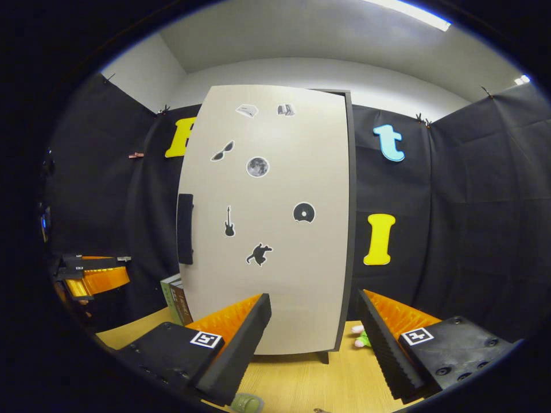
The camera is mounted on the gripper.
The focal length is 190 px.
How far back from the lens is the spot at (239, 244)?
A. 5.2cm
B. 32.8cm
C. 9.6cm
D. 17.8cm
B.

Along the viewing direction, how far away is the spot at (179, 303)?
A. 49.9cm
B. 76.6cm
A.

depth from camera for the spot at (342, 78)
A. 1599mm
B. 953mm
B.

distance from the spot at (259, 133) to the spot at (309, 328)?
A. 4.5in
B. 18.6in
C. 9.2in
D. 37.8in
B.

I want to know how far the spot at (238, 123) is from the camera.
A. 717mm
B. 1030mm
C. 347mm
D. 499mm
C.

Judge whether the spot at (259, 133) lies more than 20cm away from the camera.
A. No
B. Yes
B.

